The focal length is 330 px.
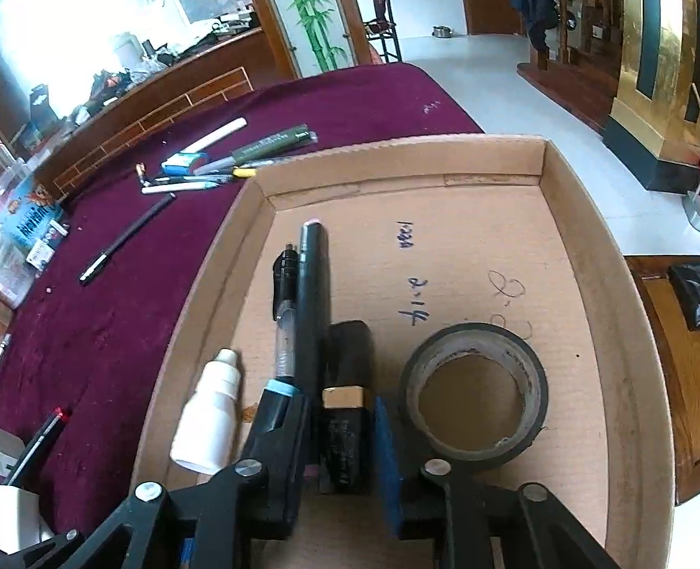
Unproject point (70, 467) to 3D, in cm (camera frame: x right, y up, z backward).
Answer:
(-20.7, -12.8, -14.8)

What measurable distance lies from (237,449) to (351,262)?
11.8 centimetres

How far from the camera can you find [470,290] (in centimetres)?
15.8

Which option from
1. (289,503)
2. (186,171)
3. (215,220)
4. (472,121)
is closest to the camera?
(289,503)

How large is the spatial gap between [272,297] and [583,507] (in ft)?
0.641

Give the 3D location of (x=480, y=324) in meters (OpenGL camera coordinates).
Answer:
(0.053, -0.015, -0.126)

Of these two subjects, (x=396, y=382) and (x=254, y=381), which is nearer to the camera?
(x=396, y=382)

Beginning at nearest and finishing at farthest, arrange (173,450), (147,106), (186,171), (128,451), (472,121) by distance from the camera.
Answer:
(173,450) → (128,451) → (472,121) → (186,171) → (147,106)

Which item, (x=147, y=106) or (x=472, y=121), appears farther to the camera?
(x=147, y=106)

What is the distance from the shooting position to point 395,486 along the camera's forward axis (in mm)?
69

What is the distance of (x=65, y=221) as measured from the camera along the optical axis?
38.8 cm

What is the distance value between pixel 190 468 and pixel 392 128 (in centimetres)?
31.2

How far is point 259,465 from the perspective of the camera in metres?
0.073

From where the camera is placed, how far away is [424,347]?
0.417 ft

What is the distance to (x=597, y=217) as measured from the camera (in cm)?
12.2

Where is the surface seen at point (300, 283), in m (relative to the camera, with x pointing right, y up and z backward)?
(-0.026, 0.000, -0.172)

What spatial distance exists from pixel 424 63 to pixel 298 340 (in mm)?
3338

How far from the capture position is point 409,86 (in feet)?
1.194

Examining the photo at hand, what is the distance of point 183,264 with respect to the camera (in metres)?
0.241

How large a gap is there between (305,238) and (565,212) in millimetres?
154

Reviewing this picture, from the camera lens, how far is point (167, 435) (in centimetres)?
12.6

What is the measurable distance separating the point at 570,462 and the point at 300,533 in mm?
116

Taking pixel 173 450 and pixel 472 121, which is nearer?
pixel 173 450
